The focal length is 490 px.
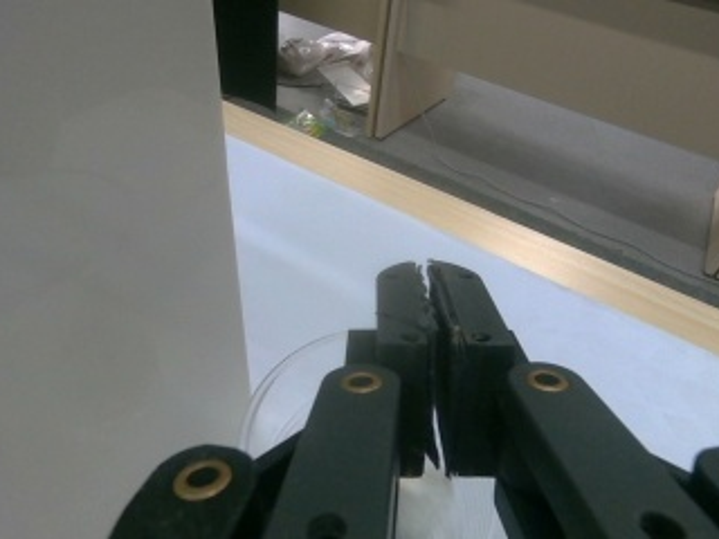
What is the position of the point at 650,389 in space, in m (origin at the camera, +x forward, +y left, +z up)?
(0.248, -0.152, -0.063)

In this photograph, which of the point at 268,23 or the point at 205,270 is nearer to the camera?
the point at 205,270

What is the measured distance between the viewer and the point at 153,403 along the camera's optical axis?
14.1cm

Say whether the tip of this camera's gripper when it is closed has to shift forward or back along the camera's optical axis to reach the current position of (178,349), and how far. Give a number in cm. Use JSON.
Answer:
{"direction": "forward", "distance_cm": 3.0}

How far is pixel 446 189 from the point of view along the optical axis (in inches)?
59.84

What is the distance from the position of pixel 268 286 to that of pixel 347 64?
6.165ft

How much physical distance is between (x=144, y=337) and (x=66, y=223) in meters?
0.042

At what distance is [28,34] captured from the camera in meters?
0.075

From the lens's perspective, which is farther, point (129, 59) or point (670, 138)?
point (670, 138)

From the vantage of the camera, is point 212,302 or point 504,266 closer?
point 212,302

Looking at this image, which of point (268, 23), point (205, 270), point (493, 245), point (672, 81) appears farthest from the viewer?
point (268, 23)

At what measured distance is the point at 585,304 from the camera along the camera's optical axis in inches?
11.42

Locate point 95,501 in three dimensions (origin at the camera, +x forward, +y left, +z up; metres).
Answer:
(0.137, 0.073, -0.064)

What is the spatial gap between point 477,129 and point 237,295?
6.058 ft

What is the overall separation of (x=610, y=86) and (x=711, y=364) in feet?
3.868

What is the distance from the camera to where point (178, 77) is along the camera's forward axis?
10.3cm

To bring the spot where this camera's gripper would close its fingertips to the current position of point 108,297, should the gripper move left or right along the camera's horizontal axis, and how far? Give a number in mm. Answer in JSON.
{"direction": "left", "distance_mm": 69}

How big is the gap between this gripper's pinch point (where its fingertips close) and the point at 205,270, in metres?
0.062

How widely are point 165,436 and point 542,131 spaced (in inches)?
78.62

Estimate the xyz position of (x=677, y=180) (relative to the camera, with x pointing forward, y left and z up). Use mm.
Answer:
(1727, -1162, 324)

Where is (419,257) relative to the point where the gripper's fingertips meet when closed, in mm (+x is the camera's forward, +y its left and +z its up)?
(196, -24, 14)

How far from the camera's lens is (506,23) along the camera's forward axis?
127.7 cm

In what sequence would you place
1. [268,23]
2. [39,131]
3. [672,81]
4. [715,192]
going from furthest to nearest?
[715,192]
[268,23]
[672,81]
[39,131]

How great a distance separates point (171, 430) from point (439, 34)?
1472mm

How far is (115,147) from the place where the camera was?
9.7cm

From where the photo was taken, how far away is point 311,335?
254mm

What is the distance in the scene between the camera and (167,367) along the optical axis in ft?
0.459
